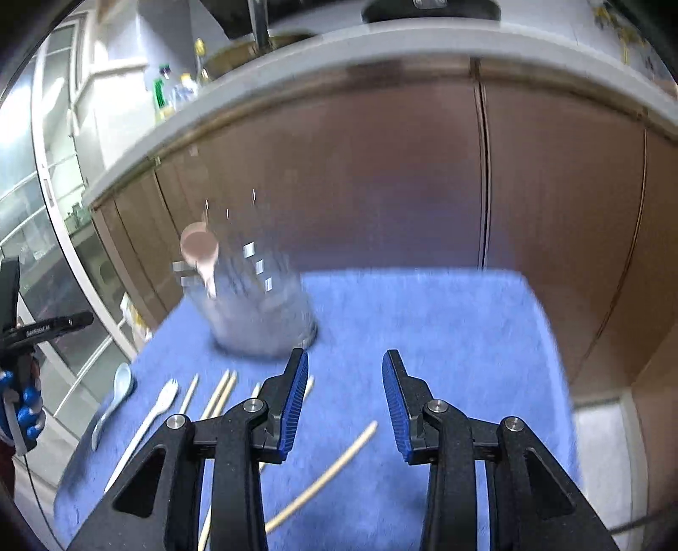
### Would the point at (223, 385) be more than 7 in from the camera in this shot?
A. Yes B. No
A

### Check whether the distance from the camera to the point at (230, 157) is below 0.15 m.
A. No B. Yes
A

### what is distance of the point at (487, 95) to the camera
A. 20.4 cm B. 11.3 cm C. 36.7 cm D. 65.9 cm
A

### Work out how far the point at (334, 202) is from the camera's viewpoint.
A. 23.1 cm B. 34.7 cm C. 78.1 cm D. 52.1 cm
B

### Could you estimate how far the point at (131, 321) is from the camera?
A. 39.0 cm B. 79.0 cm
B

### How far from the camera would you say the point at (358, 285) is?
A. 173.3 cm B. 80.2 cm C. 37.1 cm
C

